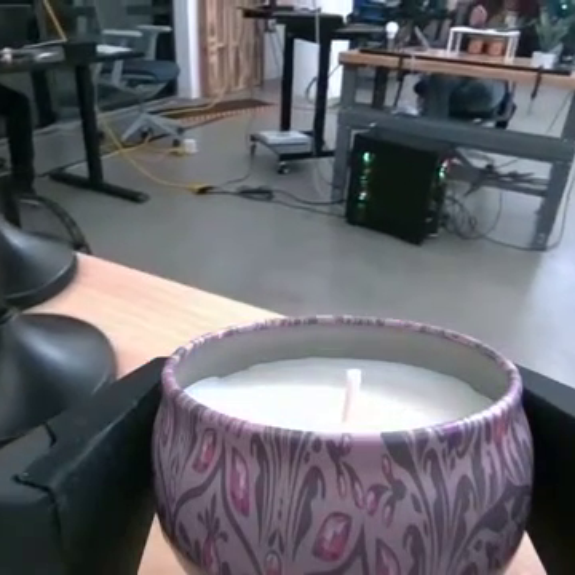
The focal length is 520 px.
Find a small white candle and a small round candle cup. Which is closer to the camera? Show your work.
Small white candle: pixel (286, 393), depth ≈ 9.9 cm
Small round candle cup: pixel (294, 502), depth ≈ 6.5 cm
Compare the depths: 6.5 < 9.9
Closer: small round candle cup
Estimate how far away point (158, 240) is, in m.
2.535
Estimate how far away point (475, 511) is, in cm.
6.8
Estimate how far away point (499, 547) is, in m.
0.071
